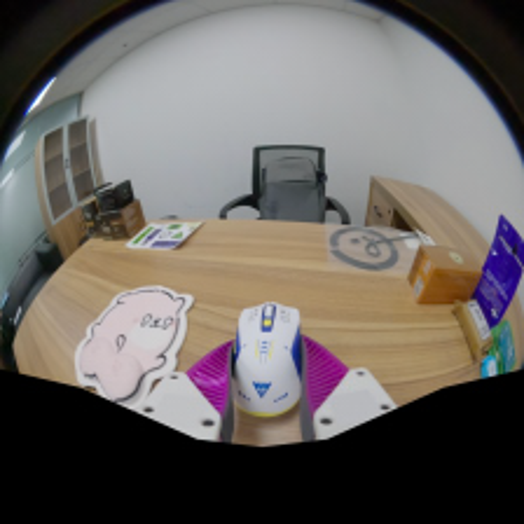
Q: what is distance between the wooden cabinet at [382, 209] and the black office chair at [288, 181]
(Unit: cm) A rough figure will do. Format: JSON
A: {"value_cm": 50}
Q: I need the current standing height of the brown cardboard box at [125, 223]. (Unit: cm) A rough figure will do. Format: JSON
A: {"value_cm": 8}
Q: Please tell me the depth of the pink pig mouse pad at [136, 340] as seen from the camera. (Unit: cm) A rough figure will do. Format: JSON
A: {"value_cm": 24}
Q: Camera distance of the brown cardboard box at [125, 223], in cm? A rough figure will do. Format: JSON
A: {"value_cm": 49}
